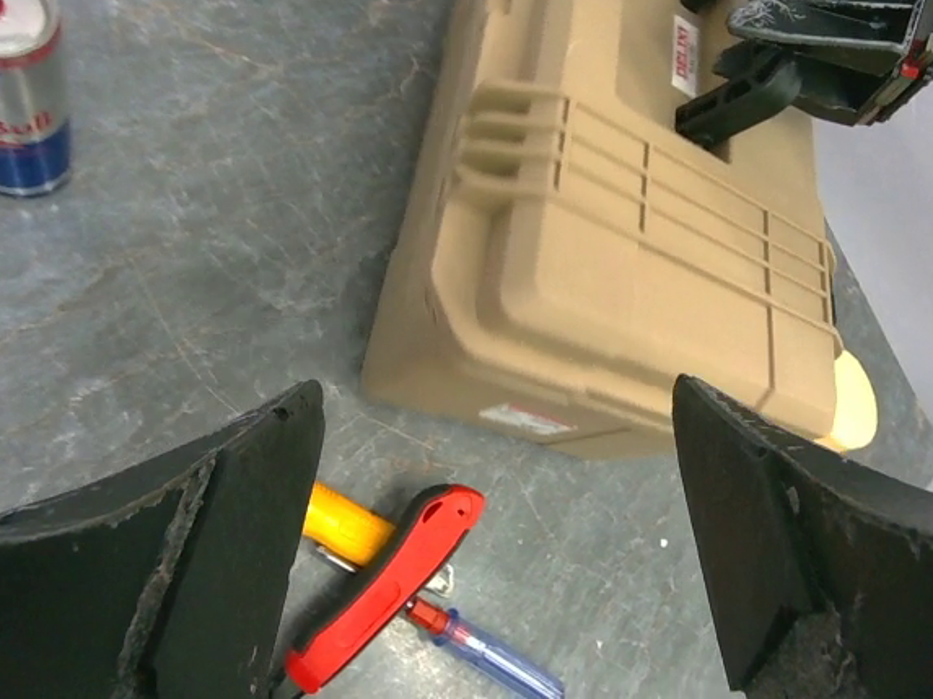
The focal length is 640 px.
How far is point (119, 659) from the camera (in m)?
0.070
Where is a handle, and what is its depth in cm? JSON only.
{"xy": [438, 518], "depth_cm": 38.1}
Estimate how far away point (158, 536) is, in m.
0.078
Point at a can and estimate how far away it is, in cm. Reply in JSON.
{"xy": [23, 127], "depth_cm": 29.6}
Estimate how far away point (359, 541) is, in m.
0.375
